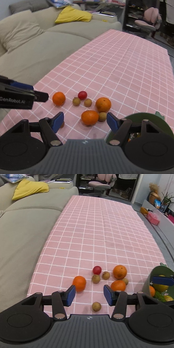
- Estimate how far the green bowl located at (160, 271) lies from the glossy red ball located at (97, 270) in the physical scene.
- 9.0 inches
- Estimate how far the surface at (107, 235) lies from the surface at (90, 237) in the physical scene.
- 3.5 inches
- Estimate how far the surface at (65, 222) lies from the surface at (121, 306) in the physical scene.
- 19.9 inches
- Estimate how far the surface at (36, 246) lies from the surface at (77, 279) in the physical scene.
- 9.8 inches
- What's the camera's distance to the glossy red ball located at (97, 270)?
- 12.2 inches
